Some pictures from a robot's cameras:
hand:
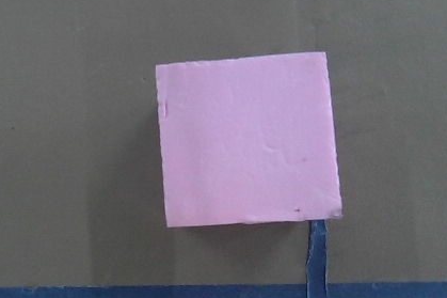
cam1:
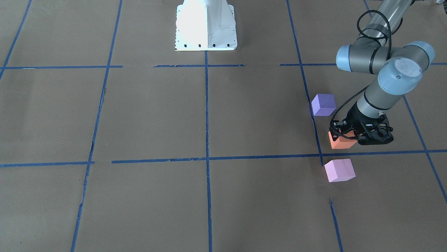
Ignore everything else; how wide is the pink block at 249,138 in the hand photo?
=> 62 mm.
